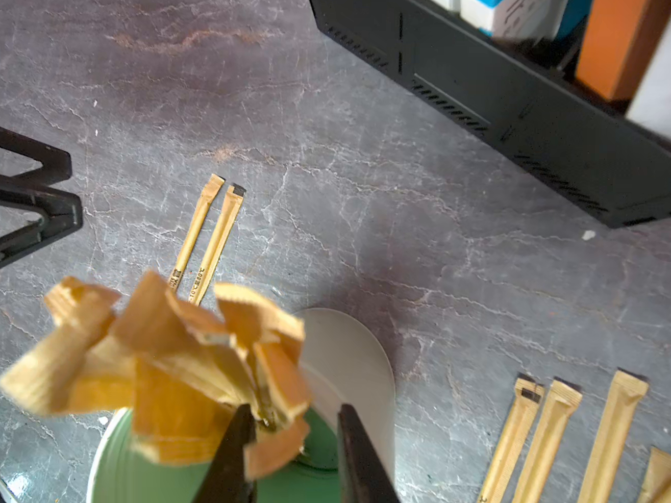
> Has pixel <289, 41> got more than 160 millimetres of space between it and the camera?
yes
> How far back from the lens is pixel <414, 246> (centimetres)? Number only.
25.8
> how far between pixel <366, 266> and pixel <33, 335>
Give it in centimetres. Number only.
32.7
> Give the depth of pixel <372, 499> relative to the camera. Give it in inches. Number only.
2.7
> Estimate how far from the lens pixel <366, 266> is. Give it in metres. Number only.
0.262
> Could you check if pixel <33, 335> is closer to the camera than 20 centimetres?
no
